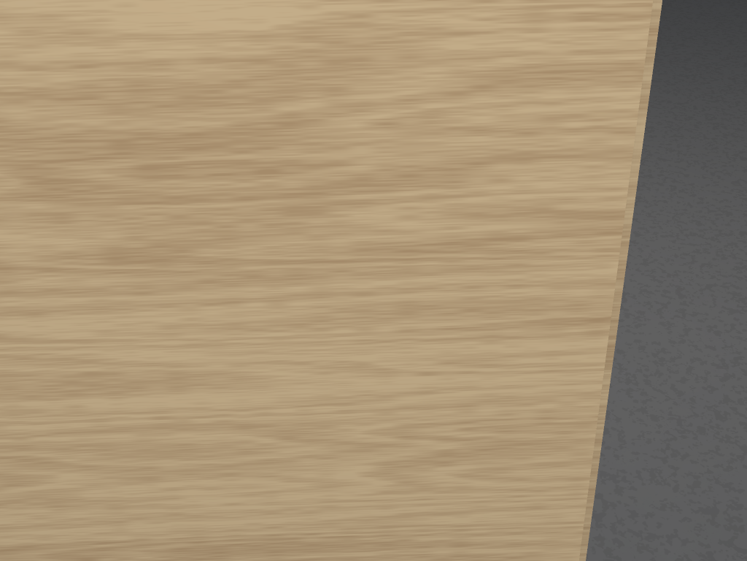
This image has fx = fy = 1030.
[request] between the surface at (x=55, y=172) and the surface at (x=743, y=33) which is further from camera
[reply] The surface at (x=743, y=33).
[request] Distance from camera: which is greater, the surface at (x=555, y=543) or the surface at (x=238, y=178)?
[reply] The surface at (x=555, y=543).
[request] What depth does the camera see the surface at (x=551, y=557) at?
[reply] 0.667 m.
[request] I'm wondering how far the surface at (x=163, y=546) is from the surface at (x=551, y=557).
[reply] 0.250 m.
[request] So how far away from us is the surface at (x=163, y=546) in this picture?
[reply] 0.646 m.
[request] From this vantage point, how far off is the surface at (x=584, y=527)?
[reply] 0.659 m.
